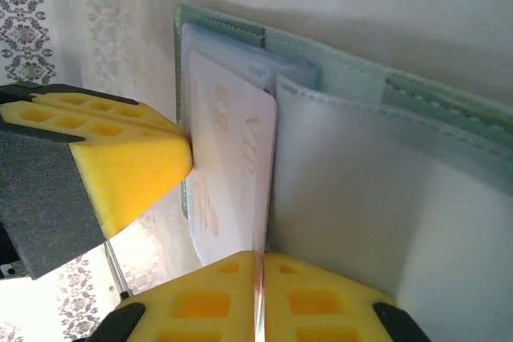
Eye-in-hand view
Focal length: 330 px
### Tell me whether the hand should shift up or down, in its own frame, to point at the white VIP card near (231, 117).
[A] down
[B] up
B

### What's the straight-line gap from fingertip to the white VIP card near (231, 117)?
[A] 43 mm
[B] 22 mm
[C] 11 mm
A

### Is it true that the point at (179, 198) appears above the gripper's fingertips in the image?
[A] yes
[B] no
A

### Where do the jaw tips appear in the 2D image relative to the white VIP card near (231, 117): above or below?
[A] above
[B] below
B

